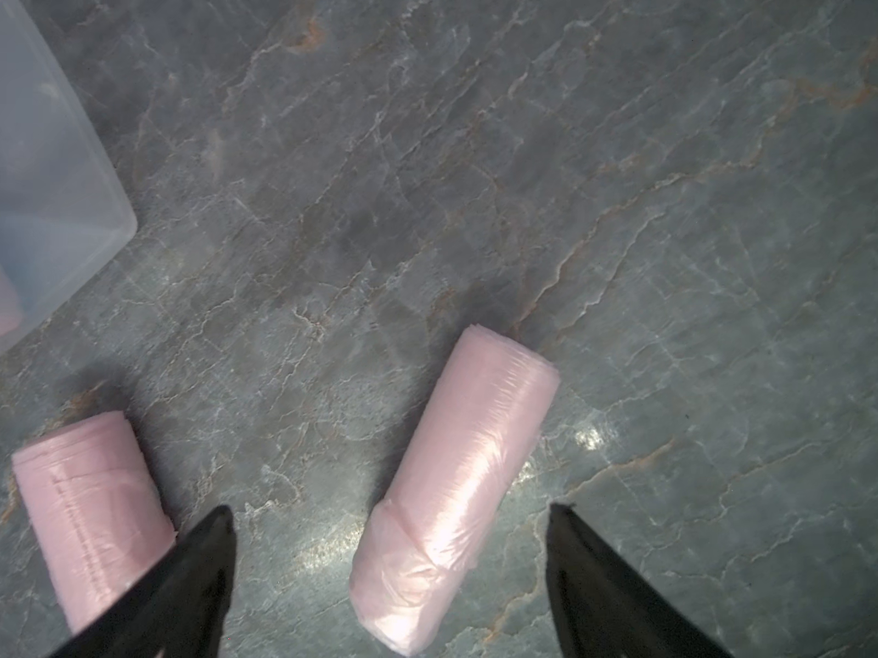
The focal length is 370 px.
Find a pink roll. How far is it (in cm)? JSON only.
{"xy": [455, 472], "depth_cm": 15.8}
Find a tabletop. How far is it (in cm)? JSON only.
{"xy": [597, 170], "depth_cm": 18.2}
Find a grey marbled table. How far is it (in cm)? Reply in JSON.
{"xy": [541, 170], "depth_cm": 18.5}
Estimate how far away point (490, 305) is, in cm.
19.2
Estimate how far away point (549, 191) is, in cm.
18.5
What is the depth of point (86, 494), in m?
0.18
